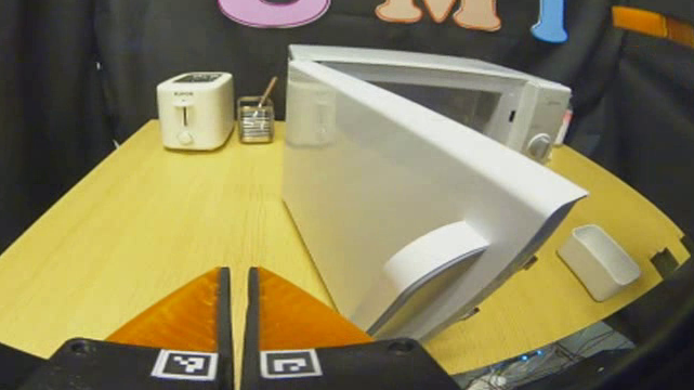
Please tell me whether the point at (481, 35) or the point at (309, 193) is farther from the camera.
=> The point at (481, 35).
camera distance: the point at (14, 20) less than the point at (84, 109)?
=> Yes.
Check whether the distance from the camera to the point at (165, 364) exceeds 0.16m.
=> No.
